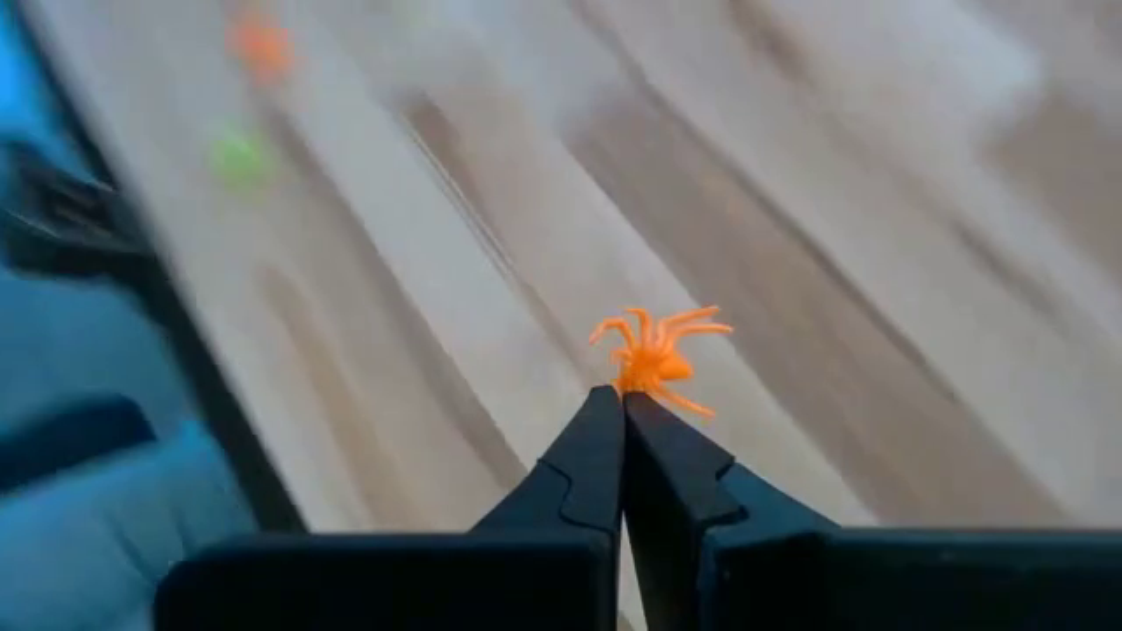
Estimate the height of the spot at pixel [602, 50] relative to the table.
0.0 centimetres

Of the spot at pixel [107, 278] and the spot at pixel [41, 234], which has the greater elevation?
The spot at pixel [41, 234]

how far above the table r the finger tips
9.7 centimetres

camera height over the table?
20.5 centimetres

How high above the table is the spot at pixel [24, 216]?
5.4 centimetres

